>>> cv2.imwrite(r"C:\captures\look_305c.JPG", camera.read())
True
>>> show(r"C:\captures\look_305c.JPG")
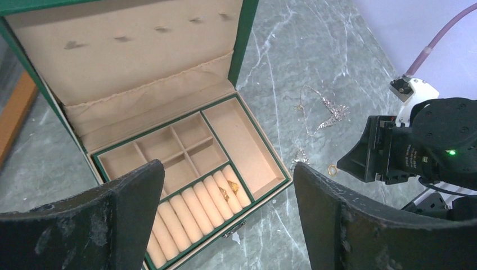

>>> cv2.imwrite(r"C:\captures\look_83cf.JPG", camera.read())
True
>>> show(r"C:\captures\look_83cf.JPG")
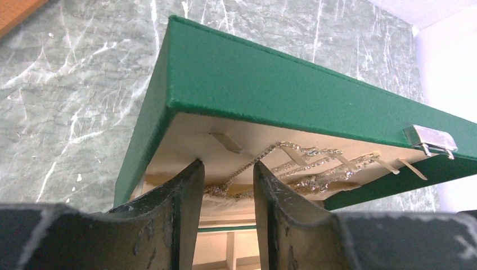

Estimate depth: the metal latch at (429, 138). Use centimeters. 10.0 centimeters
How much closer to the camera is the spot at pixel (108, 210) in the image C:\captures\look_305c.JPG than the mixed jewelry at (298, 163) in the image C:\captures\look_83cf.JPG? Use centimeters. 8.2 centimeters
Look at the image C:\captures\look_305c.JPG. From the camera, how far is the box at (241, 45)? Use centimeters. 32.9 centimeters
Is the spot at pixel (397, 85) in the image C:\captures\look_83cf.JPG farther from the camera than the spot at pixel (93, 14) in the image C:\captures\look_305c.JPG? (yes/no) yes
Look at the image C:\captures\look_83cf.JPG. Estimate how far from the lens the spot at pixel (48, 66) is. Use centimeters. 22.7 centimeters
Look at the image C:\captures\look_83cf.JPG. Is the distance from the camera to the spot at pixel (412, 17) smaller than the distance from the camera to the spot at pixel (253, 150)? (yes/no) no
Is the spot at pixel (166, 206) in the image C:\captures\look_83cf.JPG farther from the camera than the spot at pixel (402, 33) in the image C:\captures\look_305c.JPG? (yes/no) no
